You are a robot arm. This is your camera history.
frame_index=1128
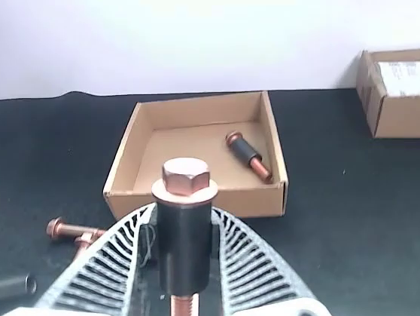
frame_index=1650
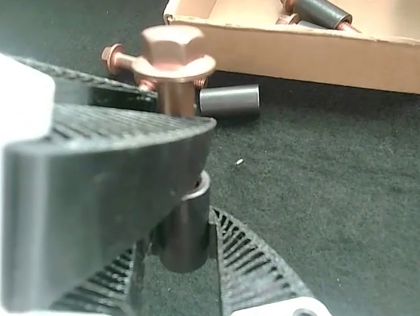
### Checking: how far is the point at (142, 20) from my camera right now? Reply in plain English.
Looking through the camera, the point at (142, 20) is about 27.5cm away.

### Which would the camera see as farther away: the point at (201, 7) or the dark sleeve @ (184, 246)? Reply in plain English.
Given the point at (201, 7) and the dark sleeve @ (184, 246), the farther one from the lens is the point at (201, 7).

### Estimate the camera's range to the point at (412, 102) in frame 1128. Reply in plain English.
By my estimate, the point at (412, 102) in frame 1128 is 34.3cm from the camera.

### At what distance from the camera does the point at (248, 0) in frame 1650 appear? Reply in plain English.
The range from the camera to the point at (248, 0) in frame 1650 is 25.4cm.

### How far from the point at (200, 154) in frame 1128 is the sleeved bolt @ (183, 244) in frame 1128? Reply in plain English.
In the real scene, the sleeved bolt @ (183, 244) in frame 1128 and the point at (200, 154) in frame 1128 are separated by 27.4cm, point to point.

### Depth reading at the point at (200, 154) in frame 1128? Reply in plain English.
The depth at the point at (200, 154) in frame 1128 is 38.8cm.

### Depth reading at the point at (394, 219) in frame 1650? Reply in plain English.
By my estimate, the point at (394, 219) in frame 1650 is 16.7cm from the camera.

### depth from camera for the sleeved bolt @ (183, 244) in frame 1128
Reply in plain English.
The sleeved bolt @ (183, 244) in frame 1128 is at a depth of 11.6cm.

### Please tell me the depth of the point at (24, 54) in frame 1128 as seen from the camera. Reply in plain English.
Relative to the camera, the point at (24, 54) in frame 1128 sits at a depth of 50.6cm.

